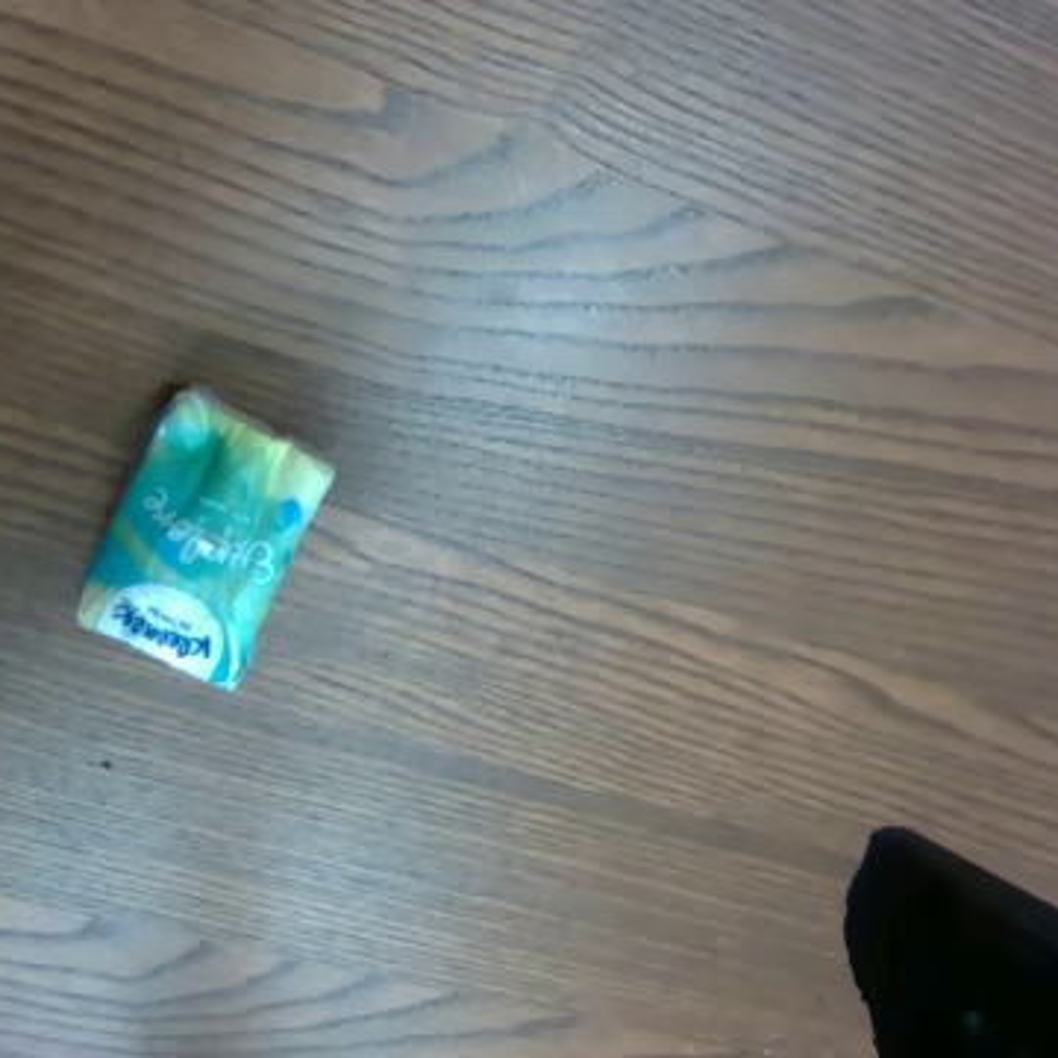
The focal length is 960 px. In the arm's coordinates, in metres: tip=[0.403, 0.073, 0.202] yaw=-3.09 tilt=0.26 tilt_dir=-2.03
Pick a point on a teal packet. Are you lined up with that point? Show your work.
Teal packet: pixel (227, 486)
Spot straight below the gripper: (308, 506)
Error right in the image: about -0.022 m
Error up in the image: about 0.006 m
Image right, in the arm's axes = (cos(yaw), sin(yaw)) = (cos(-3.09), sin(-3.09)) = (-0.999, -0.052)
Image up, in the arm's axes = (-sin(yaw), cos(yaw)) = (0.052, -0.999)
Move = error right * image right + error up * image up = -0.022 * (-0.999, -0.052) + 0.006 * (0.052, -0.999) = (0.022, -0.005) m
New position = tip + move = (0.403, 0.073) + (0.022, -0.005) = (0.425, 0.068) m
Distance to move = sqrt(0.022^2 + (-0.005)^2) = 0.023 m
Lined up (within 0.02 m)? 0.023 >= 0.02, so no
